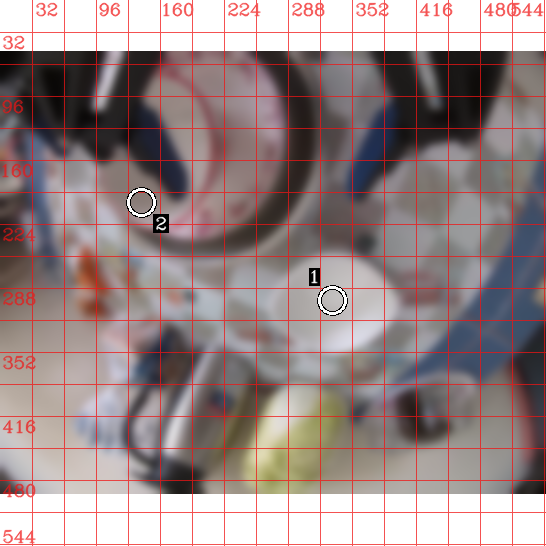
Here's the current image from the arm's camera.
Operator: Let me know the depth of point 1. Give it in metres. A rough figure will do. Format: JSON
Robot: {"result_m": 0.26}
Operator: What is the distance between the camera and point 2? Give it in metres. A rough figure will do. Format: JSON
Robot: {"result_m": 0.15}
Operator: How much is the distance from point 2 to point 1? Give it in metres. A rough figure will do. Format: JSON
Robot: {"result_m": 0.23}
